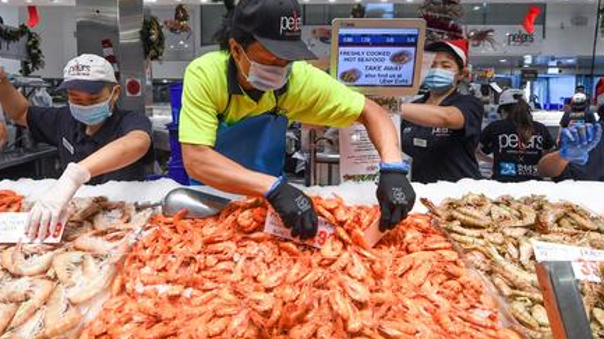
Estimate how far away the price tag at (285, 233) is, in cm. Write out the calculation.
Edge pixels: (265, 217), (332, 234)
Physical size ≈ 23.9 cm
Apparent size = √((332 − 265)² + (234 − 217)²) = 69 px
Focal length ≈ 520 px
Depth = focal length × physical size ÷ apparent size = 520 × 23.9 ÷ 69 = 180.1 cm
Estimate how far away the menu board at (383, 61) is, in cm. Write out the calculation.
Edge pixels: (335, 51), (421, 51)
Physical size ≈ 38.5 cm
Apparent size = 421 − 335 = 86 px
Depth = focal length × physical size ÷ apparent size = 520 × 38.5 ÷ 86 = 232.8 cm
